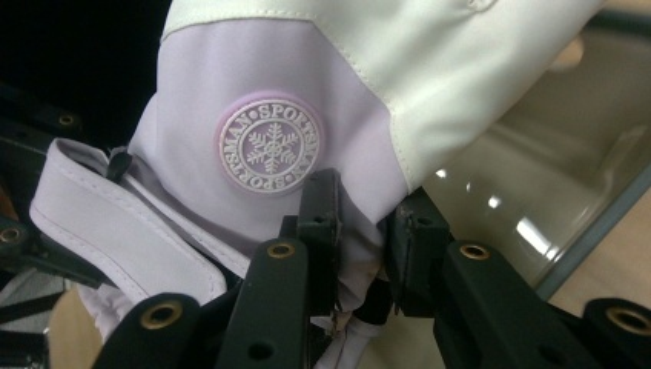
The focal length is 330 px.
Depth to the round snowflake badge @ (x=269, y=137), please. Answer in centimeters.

about 8.9cm

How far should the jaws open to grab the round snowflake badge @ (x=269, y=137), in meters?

about 0.027m

